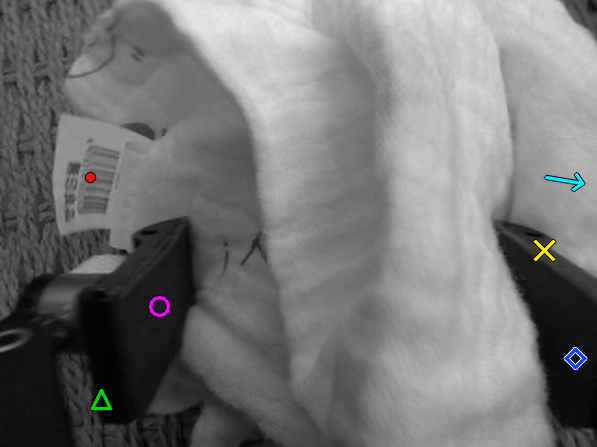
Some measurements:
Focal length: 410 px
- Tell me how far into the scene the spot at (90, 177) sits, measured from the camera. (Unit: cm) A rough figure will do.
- 11 centimeters
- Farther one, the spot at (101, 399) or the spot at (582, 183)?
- The spot at (582, 183)
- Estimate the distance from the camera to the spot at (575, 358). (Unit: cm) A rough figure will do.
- 7 centimeters
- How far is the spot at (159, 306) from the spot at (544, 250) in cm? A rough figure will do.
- 8 centimeters
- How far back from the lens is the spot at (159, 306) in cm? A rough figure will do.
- 8 centimeters
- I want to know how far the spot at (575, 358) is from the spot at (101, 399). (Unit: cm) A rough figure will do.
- 8 centimeters
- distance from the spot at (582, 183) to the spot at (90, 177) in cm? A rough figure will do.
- 12 centimeters
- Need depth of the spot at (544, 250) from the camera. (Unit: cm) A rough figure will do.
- 8 centimeters
